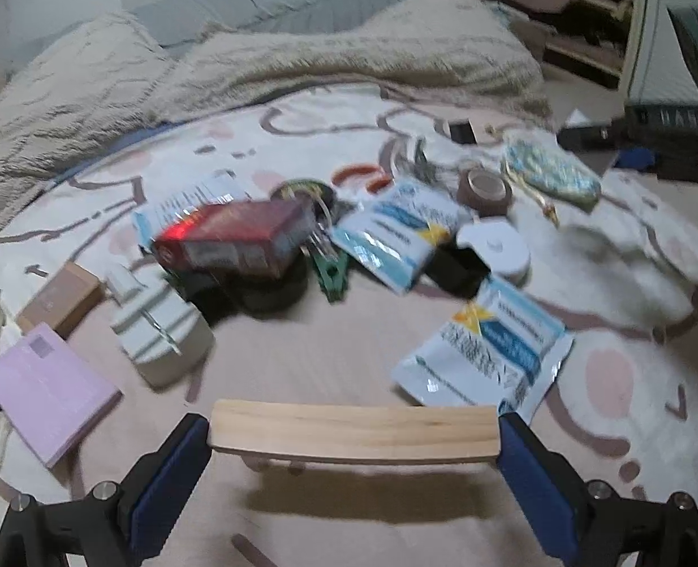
Where along the depth axis is the pale wooden block at pixel (355, 432), counting from the camera?
A) 7.7 in
B) 27.3 in
C) 4.1 in
D) 14.5 in
C
What distance separates the surface at (138, 258) from the camera?
A) 4.4 in
B) 9.4 in
B
As seen in the photo, which lies farther from the camera: the surface at (520, 60) or the surface at (596, 143)?
A) the surface at (596, 143)
B) the surface at (520, 60)
B
From the camera, how far is the surface at (550, 98)?
A) 39.8 in
B) 25.2 in
C) 62.6 in
D) 16.0 in
B
Work out how far the surface at (320, 281) is from the camera's viewpoint.
A) 8.0 in
B) 4.3 in
A
the camera and the surface at (321, 519) less than 2.1 in apart?
A) Yes
B) No
B
How far is the surface at (369, 504) from where the picture was taken?
A) 12.5 in
B) 7.7 in
C) 4.8 in
C
